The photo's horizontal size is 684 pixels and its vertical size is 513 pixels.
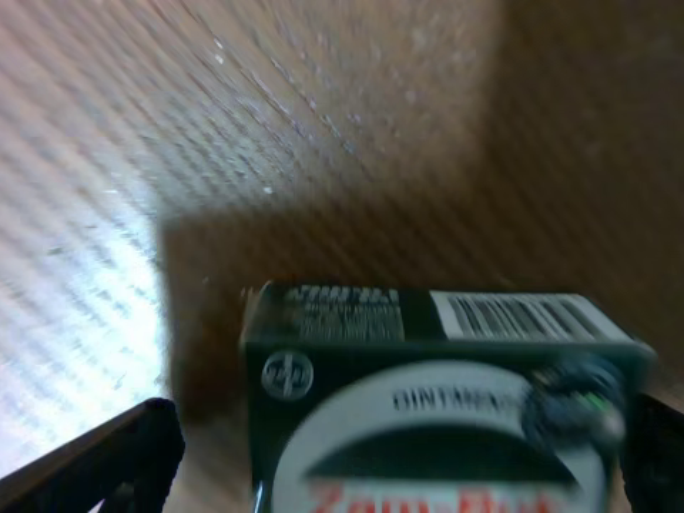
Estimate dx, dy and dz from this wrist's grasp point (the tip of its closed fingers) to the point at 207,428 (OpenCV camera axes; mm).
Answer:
(-38, 4, 9)

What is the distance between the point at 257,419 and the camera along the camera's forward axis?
0.241 feet

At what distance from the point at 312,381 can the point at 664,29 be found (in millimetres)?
84

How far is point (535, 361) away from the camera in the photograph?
0.068 metres

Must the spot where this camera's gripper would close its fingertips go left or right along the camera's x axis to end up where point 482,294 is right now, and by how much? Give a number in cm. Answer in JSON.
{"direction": "right", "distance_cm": 1.9}

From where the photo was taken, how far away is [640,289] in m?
0.089

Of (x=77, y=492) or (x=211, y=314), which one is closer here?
(x=77, y=492)

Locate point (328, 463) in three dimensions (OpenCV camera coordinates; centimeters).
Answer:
(-0.2, 3.3, 7.4)

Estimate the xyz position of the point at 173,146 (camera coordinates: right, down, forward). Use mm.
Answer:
(-30, -20, 86)

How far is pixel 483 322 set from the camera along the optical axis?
0.075 m

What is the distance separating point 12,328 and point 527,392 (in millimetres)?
100

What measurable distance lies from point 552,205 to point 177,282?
7.4cm

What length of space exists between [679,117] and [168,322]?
106 mm

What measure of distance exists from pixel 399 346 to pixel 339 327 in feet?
0.036

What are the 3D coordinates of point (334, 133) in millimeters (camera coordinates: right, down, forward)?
(-1, -22, 84)

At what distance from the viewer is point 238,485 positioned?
0.357 feet

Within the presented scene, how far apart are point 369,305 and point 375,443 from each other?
2.3 cm

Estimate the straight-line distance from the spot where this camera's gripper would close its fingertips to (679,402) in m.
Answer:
0.067

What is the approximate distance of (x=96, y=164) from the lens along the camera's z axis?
0.088 m

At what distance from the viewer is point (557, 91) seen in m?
0.079

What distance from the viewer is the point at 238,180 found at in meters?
0.087

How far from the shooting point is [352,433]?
72 millimetres
